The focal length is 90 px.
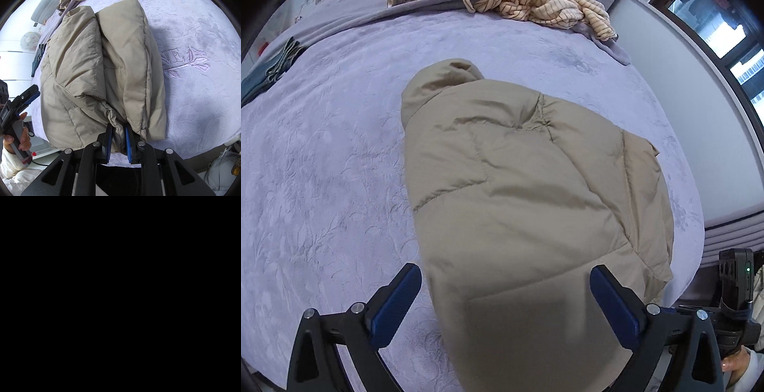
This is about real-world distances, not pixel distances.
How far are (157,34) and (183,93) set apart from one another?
5.73 inches

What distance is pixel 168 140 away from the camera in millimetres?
146

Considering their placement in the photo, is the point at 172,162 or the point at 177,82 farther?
the point at 177,82

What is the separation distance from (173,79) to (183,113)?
0.064 m

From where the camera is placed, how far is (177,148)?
0.443ft

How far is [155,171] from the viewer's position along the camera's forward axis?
0.045 meters

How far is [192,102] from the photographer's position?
0.126 m

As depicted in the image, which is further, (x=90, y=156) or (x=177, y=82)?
(x=177, y=82)

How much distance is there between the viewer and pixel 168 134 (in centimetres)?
14.7

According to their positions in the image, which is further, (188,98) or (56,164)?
(188,98)

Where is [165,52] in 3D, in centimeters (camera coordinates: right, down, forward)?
(9.7, -10.3, 15.1)

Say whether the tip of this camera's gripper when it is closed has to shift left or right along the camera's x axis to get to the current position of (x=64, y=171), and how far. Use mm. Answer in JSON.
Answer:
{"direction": "left", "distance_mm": 38}

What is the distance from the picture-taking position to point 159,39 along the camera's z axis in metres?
0.155

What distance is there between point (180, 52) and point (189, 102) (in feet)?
0.334

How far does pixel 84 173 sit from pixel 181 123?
16.3 cm

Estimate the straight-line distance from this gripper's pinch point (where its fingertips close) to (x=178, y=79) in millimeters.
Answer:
138

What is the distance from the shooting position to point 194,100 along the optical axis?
0.124 m

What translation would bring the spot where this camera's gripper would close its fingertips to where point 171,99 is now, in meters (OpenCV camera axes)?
(0.096, -0.044, 0.019)

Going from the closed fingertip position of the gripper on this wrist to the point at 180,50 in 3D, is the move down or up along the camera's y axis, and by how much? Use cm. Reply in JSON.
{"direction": "up", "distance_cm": 14.4}

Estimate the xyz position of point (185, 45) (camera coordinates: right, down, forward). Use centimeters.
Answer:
(13.9, -11.9, 12.5)

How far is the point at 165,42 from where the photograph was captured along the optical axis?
0.148 meters

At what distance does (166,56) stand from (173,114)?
0.114 metres

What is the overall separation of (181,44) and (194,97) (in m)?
0.112

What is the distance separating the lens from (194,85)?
12.4cm

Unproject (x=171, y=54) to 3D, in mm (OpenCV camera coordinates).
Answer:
(108, -99, 145)
